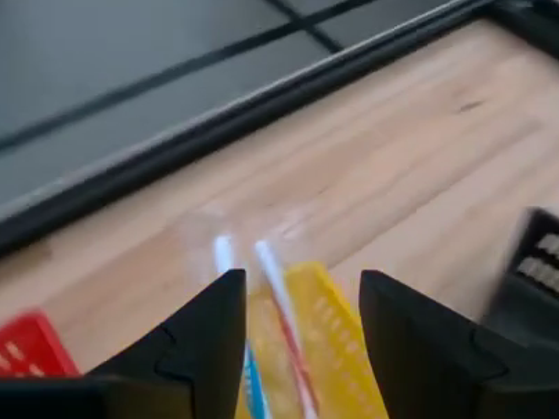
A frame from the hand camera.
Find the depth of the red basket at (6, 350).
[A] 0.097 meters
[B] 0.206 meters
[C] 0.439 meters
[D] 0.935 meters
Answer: [B]
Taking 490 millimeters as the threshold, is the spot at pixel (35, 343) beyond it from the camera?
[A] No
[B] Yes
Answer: [A]
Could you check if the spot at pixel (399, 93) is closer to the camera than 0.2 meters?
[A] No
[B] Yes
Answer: [A]
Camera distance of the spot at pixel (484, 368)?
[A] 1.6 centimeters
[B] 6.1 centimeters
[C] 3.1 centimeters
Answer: [B]
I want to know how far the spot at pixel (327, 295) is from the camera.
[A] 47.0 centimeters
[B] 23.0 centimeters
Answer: [B]
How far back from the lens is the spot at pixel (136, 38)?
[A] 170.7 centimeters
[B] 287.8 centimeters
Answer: [A]
